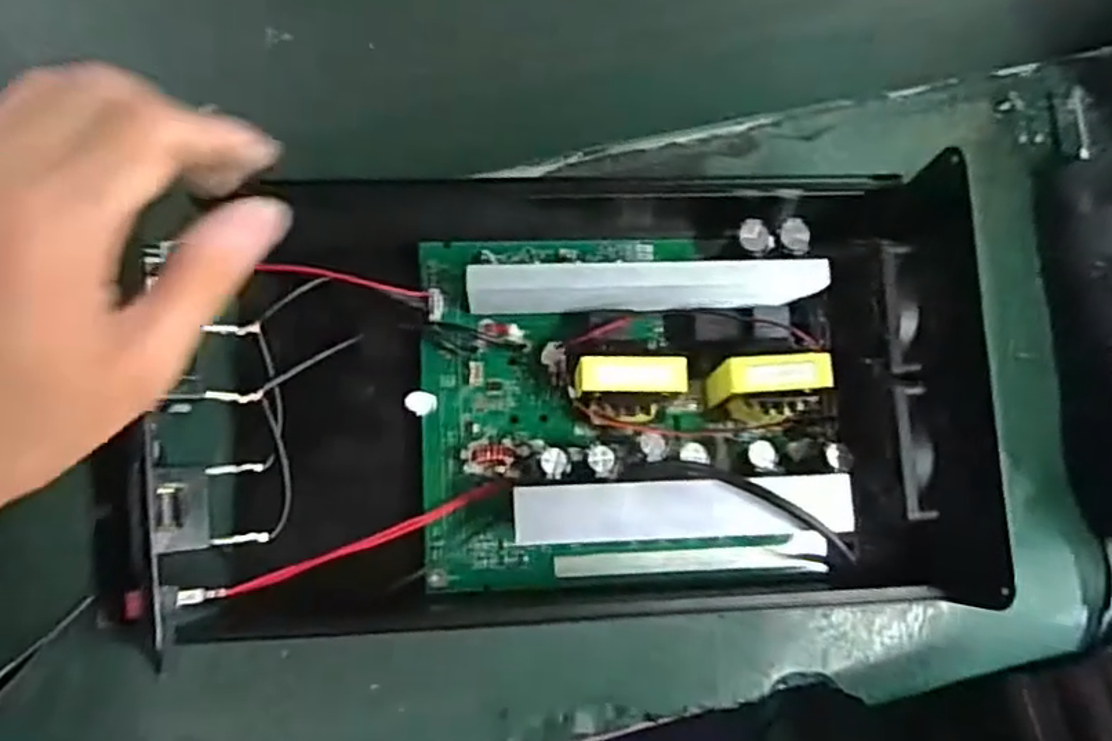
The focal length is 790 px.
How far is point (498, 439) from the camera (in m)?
0.296
